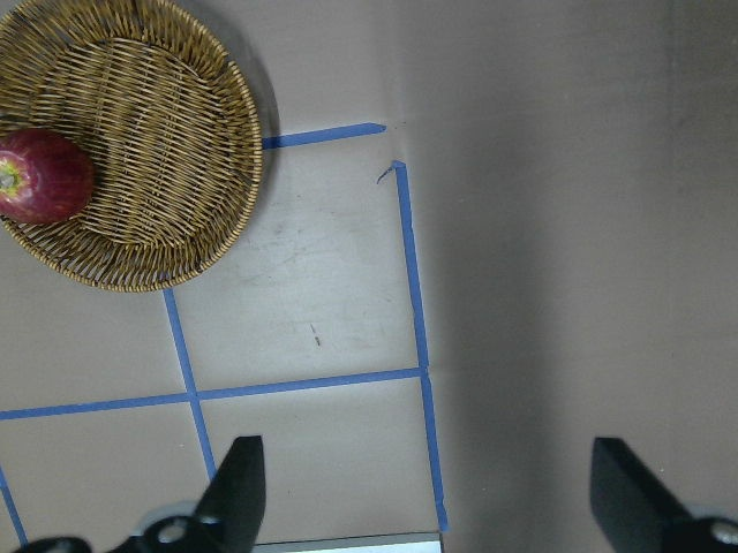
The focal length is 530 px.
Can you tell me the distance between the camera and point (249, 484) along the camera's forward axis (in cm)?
13.2

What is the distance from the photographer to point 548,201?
47.9 cm

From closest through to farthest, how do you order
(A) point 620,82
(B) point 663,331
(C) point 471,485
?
1. (A) point 620,82
2. (B) point 663,331
3. (C) point 471,485

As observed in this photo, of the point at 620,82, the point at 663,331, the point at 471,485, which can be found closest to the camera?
the point at 620,82

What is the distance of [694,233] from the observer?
1.584 ft

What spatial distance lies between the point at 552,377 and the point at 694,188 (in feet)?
0.703

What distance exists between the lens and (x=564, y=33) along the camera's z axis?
0.445m

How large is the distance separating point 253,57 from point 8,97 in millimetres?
211

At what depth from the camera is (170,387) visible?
1.766 ft

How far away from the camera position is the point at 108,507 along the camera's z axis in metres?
0.577

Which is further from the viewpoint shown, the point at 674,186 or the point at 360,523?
the point at 360,523

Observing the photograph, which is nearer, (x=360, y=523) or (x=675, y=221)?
(x=675, y=221)

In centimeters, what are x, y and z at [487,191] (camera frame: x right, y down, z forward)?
(10.1, -7.5, 47.9)

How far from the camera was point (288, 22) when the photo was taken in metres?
0.448

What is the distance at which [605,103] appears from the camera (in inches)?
18.01

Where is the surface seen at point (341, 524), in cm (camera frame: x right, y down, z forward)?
(-3.5, 26.9, 57.3)

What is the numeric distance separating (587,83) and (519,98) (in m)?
0.058

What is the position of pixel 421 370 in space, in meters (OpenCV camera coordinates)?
(0.046, 0.094, 0.525)

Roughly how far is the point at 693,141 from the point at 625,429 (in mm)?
282

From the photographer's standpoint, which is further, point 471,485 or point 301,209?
point 471,485

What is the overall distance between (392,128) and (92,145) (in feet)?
0.874

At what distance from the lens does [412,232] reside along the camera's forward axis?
490 mm

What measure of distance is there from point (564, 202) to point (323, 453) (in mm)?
343
